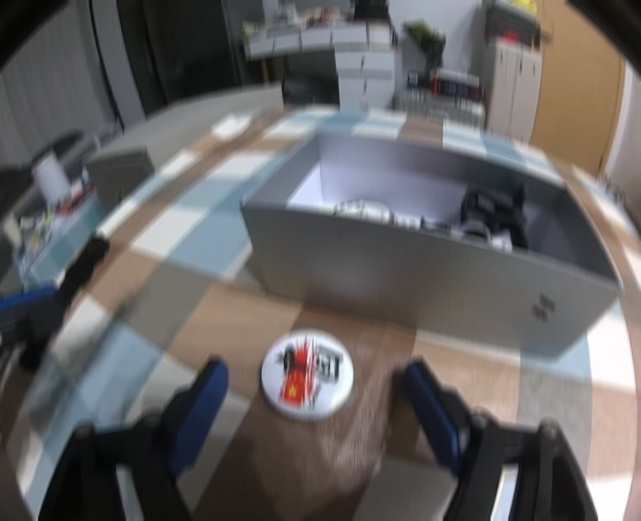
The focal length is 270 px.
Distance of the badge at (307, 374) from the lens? The badge at (307, 374) sits about 11.3 cm away.
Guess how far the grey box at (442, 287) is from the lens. Looks like 10.4 cm.
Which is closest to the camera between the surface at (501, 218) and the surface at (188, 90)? The closer one is the surface at (501, 218).
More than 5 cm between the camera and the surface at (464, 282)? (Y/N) Y.
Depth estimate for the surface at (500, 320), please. The depth is 10.3 cm.
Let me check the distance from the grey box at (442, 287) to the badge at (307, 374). About 7.0 cm.
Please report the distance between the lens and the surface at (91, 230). I'd say 58.4 cm.
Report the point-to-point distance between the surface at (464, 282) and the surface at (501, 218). Looks like 5.9 cm.
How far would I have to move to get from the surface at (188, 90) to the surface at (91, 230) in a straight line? They're about 176.8 cm apart.
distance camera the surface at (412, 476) The surface at (412, 476) sits about 8.1 cm away.
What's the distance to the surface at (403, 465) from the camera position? About 8.5 cm from the camera.
